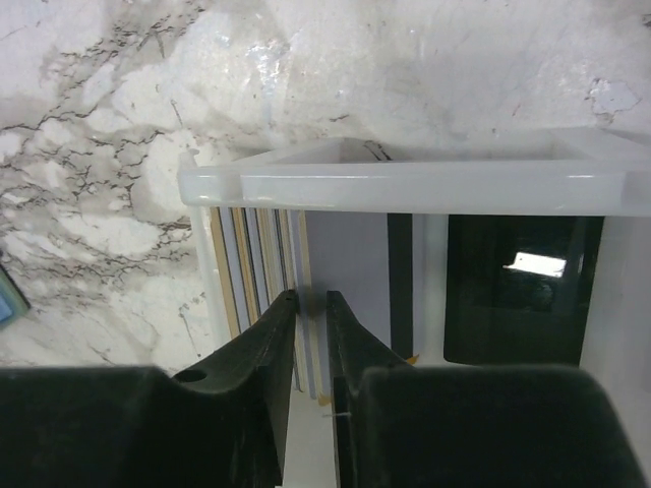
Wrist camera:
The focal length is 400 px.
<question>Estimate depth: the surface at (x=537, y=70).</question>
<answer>0.138 metres.</answer>
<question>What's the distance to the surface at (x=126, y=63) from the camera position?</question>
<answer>0.191 metres.</answer>
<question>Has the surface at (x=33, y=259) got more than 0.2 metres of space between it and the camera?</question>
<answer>Yes.</answer>
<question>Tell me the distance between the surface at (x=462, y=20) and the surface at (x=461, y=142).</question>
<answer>0.043 metres.</answer>
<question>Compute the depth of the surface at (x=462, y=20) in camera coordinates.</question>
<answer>0.140 metres.</answer>
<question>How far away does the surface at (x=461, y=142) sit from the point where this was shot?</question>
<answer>0.154 metres.</answer>
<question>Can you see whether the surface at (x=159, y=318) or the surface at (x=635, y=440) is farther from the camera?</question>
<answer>The surface at (x=159, y=318).</answer>
